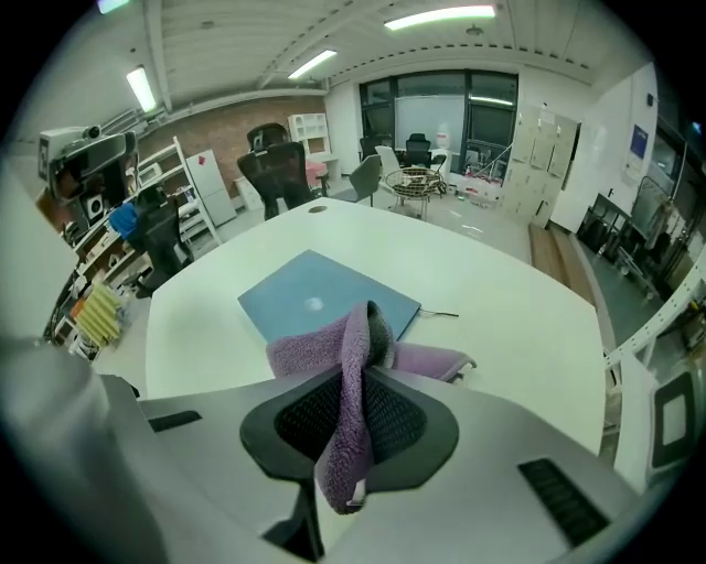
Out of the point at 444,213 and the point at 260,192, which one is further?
the point at 444,213

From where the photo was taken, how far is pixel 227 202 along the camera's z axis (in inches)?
106.95

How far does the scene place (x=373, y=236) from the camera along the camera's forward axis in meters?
0.327

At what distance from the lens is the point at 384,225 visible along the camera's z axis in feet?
1.172

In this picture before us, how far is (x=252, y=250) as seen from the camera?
1.117ft

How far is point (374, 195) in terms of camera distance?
278.0 centimetres

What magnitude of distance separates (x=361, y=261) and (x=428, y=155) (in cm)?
367.7

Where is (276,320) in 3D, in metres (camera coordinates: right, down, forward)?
(-0.099, 0.045, 0.198)

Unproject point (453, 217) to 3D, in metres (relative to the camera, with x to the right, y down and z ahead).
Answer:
(1.436, -0.972, 2.084)

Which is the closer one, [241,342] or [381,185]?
[241,342]

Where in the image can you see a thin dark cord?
(444, 313)

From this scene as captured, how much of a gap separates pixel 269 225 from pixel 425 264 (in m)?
0.418

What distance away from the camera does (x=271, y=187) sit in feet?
3.452

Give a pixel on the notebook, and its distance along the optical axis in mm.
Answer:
(316, 294), 222 mm

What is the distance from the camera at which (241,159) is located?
85.9cm

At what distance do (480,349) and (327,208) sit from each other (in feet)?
1.577

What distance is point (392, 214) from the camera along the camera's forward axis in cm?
39.6

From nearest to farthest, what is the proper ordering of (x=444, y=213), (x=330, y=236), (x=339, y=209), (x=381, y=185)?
1. (x=330, y=236)
2. (x=339, y=209)
3. (x=381, y=185)
4. (x=444, y=213)

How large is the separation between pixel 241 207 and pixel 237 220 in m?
0.794
